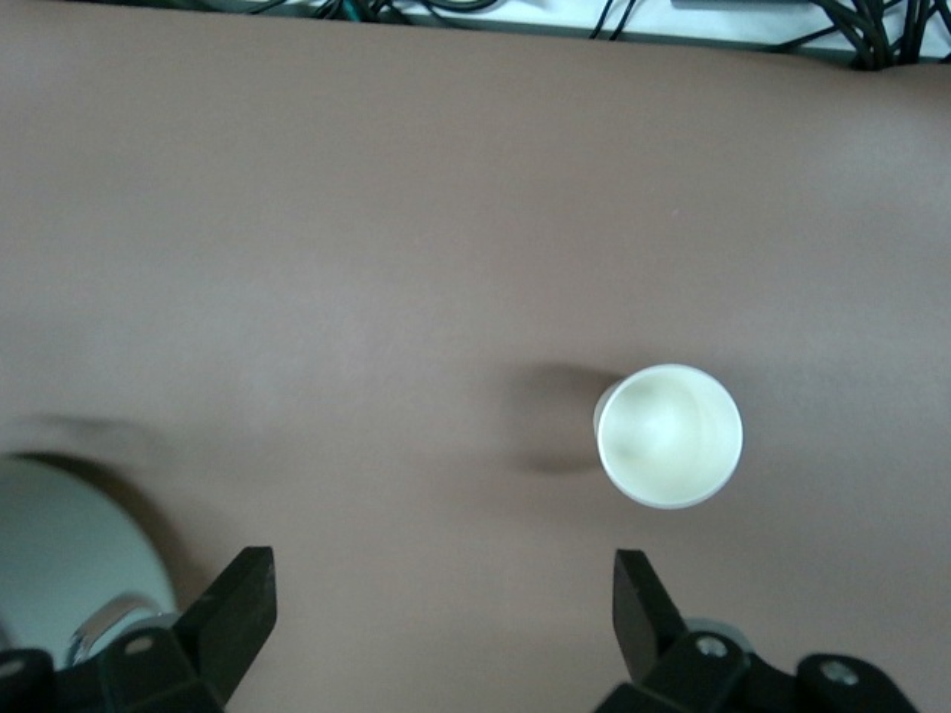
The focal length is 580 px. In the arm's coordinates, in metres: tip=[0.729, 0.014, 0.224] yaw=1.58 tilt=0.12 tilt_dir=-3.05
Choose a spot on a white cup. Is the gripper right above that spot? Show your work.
White cup: at (669, 427)
Where the gripper would land: (469, 464)
Gap right in the image ≈ 0.132 m
Gap up in the image ≈ 0.025 m
Image right, in the arm's axes = (cos(yaw), sin(yaw)) = (cos(1.58), sin(1.58)) = (-0.009, 1.000)
Image up, in the arm's axes = (-sin(yaw), cos(yaw)) = (-1.000, -0.009)
Move = gap right · image right + gap up · image up = 0.132 · (-0.009, 1.000) + 0.025 · (-1.000, -0.009) = (-0.026, 0.132) m
Target = tip + move = (0.729, 0.014) + (-0.026, 0.132) = (0.703, 0.146) m
Distance to move = √((-0.026)² + 0.132²) = 0.135 m
Lined up (within 0.02 m)? 0.135 ≥ 0.02, so no
